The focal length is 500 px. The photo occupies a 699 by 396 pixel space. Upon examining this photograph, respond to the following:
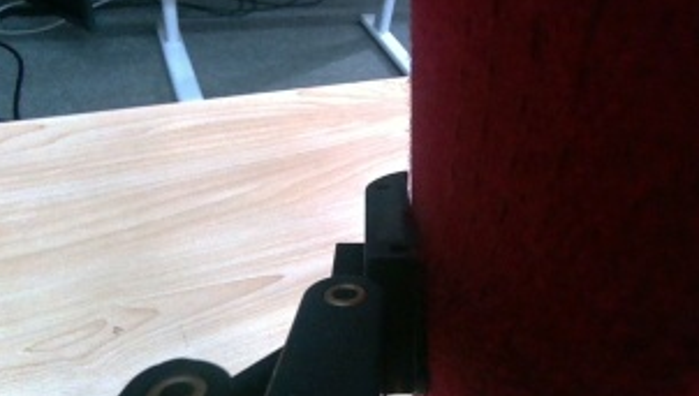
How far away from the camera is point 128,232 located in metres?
0.319

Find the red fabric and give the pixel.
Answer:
(639, 188)

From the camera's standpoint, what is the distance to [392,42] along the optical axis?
181.5cm

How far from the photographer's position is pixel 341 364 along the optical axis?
0.199 ft

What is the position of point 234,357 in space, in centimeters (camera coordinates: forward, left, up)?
(26.7, 6.0, -8.4)

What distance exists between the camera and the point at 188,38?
67.07 inches

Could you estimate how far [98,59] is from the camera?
153.8 centimetres

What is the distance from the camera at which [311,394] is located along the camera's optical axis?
5.6 cm

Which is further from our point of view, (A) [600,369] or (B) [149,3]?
(B) [149,3]

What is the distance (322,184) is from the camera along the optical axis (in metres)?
0.375

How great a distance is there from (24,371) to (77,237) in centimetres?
8.7

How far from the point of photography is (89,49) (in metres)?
1.565

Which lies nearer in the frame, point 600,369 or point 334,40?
point 600,369

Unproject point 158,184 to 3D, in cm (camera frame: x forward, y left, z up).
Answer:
(35.2, 13.0, 1.0)

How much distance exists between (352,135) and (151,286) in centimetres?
20.4

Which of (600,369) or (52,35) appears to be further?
(52,35)

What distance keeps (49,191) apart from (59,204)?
0.015 metres

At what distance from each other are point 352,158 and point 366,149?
1.8cm
